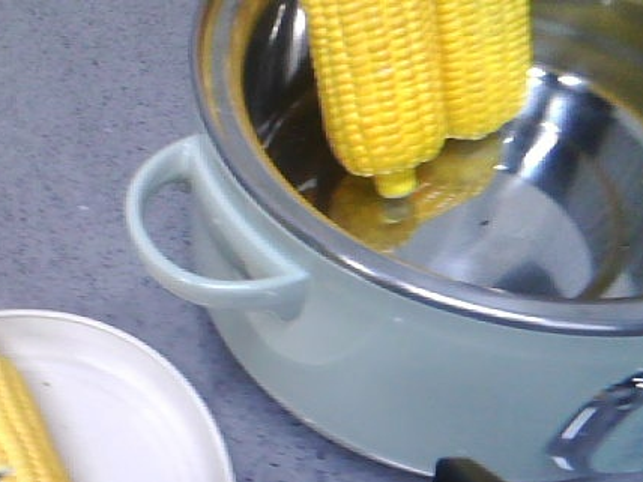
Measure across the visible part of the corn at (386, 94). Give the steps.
True size ≈ 4.8 cm
Edge pixels: (320, 101), (441, 89)
Size in the image = √((441 − 320)² + (101 − 89)²) = 122 px
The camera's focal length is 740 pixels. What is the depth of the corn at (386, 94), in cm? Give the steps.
Depth = focal length × true size ÷ size in the image = 740 × 4.8 ÷ 122 = 29.1 cm
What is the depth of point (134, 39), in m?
0.481
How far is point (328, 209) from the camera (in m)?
0.347
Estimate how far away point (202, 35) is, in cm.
27.1
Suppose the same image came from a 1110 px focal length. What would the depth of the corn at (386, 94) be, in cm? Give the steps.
Depth = focal length × true size ÷ size in the image = 1110 × 4.8 ÷ 122 = 43.7 cm
